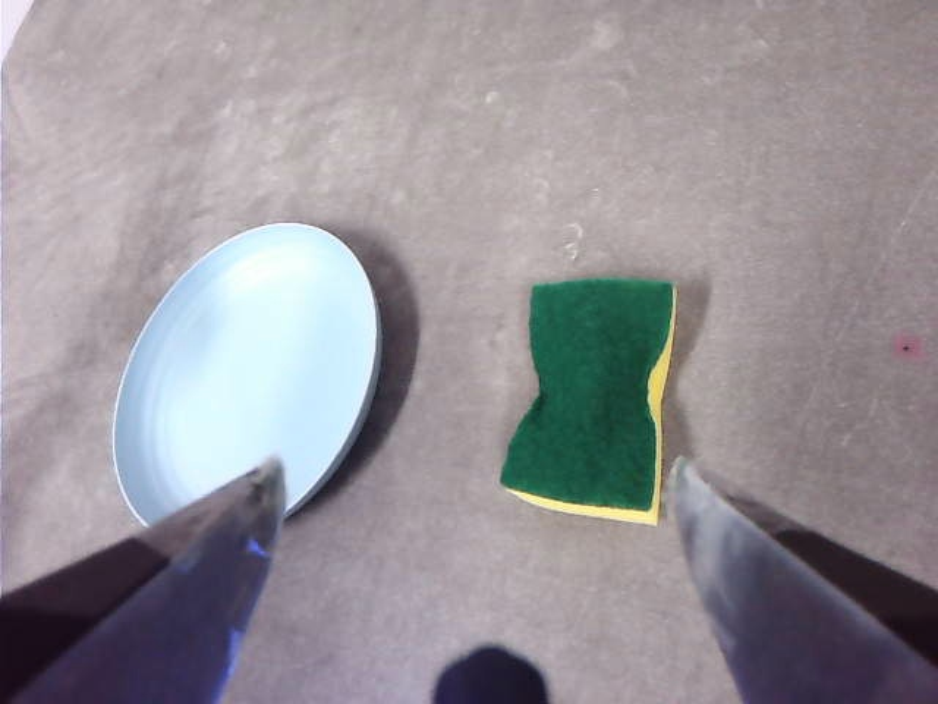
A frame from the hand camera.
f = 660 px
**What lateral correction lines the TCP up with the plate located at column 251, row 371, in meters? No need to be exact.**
left 0.14 meters

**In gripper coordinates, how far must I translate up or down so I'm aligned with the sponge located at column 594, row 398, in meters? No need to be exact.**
down 0.05 meters

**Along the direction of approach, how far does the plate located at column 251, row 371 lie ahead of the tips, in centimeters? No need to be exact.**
27 centimeters

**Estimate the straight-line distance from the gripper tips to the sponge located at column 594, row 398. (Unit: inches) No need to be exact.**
6 inches

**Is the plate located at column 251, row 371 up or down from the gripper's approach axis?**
down

